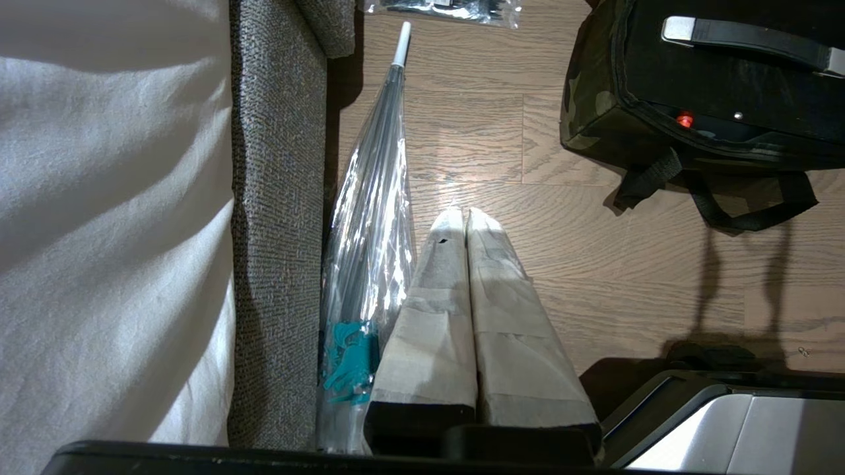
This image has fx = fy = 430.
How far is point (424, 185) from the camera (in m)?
0.621
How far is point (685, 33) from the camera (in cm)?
46.0
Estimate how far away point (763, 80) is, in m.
0.458
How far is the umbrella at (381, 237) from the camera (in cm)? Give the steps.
Real size ≈ 11.2 cm
Endpoints: (330, 234), (412, 240)
Apparent size = √((412 - 330)² + (240 - 234)²) = 82 px
Distance = focal length × real size / apparent size = 430 × 11.2 / 82 = 58.7 cm
